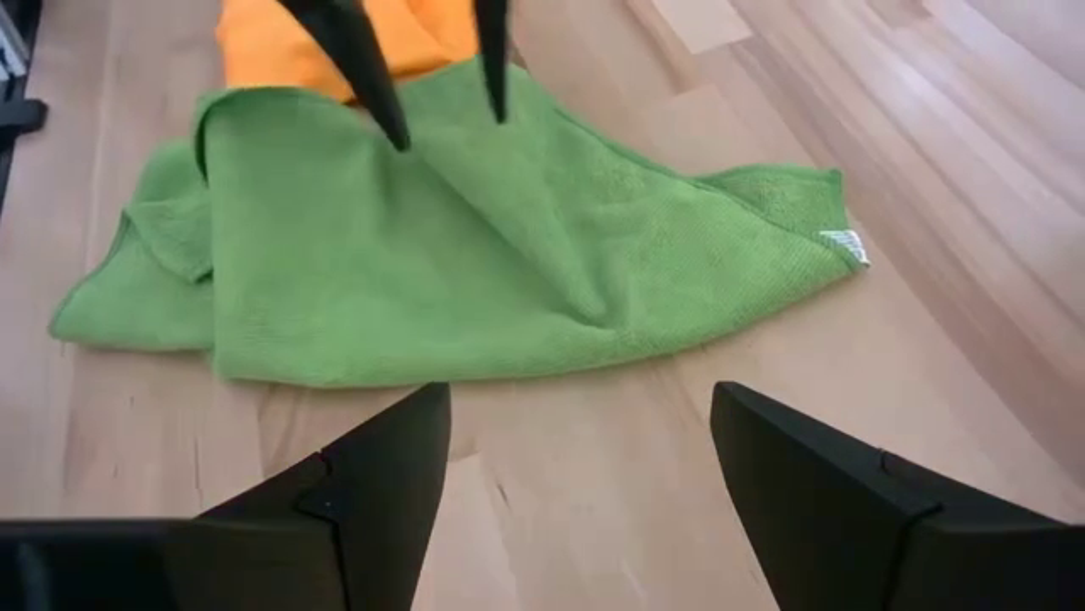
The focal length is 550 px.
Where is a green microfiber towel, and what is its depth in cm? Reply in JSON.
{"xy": [443, 274], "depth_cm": 27.3}
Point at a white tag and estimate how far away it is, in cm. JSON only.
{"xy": [848, 246], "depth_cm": 25.0}
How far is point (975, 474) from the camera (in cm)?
20.4
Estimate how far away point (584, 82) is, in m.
0.325
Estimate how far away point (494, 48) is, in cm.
19.8
